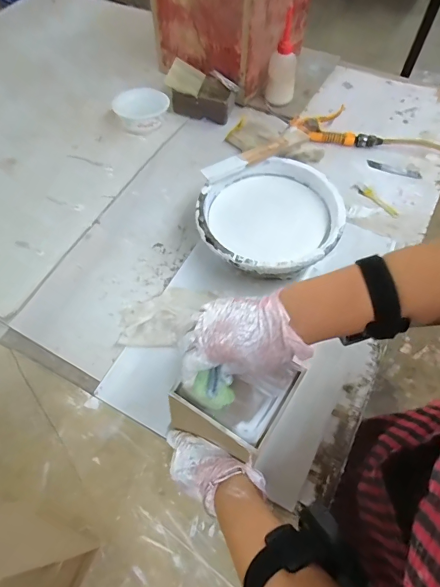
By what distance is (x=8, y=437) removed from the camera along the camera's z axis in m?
0.495

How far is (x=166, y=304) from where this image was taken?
0.572m

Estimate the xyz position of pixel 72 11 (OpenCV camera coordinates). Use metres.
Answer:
(-0.421, -0.803, 1.074)

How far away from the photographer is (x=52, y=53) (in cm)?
98.9

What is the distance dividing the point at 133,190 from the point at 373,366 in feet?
1.690

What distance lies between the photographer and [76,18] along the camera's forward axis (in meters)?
1.063

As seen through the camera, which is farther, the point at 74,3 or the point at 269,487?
the point at 74,3

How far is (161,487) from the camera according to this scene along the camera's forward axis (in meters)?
0.467

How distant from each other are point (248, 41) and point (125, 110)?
0.899ft

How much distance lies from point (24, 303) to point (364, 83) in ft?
2.918

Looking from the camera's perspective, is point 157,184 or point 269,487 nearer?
point 269,487

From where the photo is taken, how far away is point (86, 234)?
0.659 metres

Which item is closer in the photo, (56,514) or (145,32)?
(56,514)

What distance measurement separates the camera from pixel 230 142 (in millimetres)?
777

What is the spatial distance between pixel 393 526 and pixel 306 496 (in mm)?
158

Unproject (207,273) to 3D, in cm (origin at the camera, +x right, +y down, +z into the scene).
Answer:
(-2.1, -3.3, 62.0)

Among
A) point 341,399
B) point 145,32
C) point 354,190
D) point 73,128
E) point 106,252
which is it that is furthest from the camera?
point 145,32

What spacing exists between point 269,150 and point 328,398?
1.320 ft

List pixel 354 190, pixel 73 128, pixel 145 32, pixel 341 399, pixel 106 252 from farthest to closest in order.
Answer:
pixel 145 32 → pixel 73 128 → pixel 354 190 → pixel 106 252 → pixel 341 399

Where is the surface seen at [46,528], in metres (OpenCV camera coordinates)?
(-0.198, 0.267, 0.429)

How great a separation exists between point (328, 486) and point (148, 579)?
0.234m

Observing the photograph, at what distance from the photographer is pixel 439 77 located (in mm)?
2014

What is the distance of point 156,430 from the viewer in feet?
1.634
